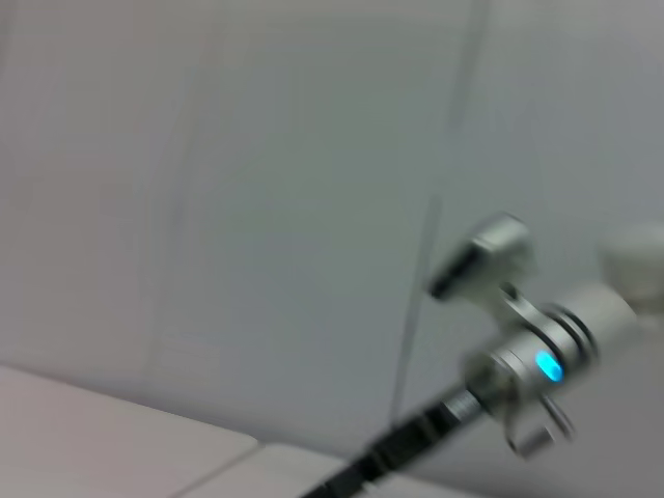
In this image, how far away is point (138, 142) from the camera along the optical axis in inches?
37.71

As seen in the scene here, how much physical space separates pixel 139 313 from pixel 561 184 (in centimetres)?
62.1

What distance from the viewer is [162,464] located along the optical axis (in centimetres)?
72.6

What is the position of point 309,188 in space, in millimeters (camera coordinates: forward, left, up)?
(884, 21, 91)

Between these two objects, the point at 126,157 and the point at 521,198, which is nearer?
the point at 521,198

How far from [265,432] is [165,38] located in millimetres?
596

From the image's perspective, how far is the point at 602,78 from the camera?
2.557 ft

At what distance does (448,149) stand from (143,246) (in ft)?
1.537

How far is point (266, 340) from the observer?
0.900 meters

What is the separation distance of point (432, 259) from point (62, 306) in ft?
1.884

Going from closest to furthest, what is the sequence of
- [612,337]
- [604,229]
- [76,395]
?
[612,337] < [604,229] < [76,395]

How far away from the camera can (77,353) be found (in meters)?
0.982

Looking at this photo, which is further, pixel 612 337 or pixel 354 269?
pixel 354 269

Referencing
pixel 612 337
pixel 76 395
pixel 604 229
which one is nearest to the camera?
pixel 612 337

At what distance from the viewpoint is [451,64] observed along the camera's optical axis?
0.832 metres

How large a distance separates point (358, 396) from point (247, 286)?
22.0 cm

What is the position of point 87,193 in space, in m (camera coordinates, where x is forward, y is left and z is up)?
(0.980, 0.365, 0.092)

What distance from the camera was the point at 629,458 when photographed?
763 mm

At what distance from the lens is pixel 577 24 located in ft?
2.585

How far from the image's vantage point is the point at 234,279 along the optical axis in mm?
914

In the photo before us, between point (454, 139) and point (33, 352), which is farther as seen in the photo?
point (33, 352)

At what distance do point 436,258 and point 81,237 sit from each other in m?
0.543

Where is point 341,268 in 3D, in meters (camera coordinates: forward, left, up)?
(0.870, -0.023, -0.021)
